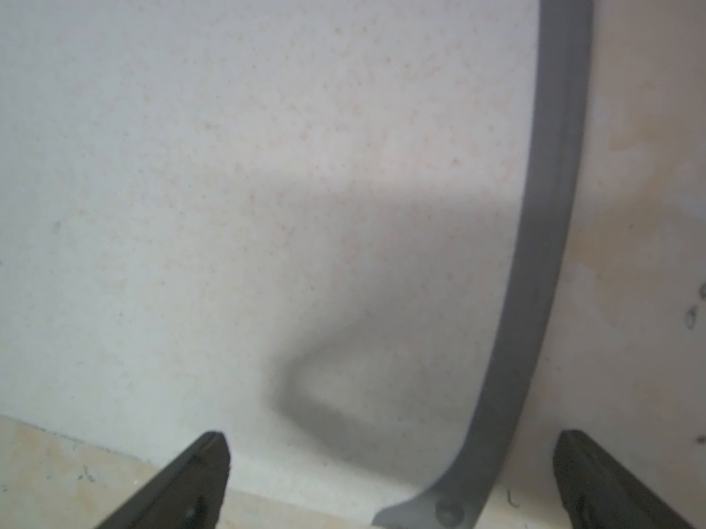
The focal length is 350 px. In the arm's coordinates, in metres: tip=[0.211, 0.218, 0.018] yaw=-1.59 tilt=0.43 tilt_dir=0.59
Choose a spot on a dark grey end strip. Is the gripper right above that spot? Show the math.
Dark grey end strip: at (556, 179)
Spot straight below the gripper: (398, 419)
Error right in the image ≈ 0.039 m
Error up in the image ≈ 0.064 m
Image right, in the arm's axes = (cos(yaw), sin(yaw)) = (cos(-1.59), sin(-1.59)) = (-0.019, -1.000)
Image up, in the arm's axes = (-sin(yaw), cos(yaw)) = (1.000, -0.019)
Move = error right × image right + error up × image up = 0.039 × (-0.019, -1.000) + 0.064 × (1.000, -0.019) = (0.063, -0.040) m
New position = tip + move = (0.211, 0.218) + (0.063, -0.040) = (0.274, 0.178) m
Distance to move = √(0.063² + (-0.040)²) = 0.075 m
Lined up (within 0.02 m)? 0.075 ≥ 0.02, so no
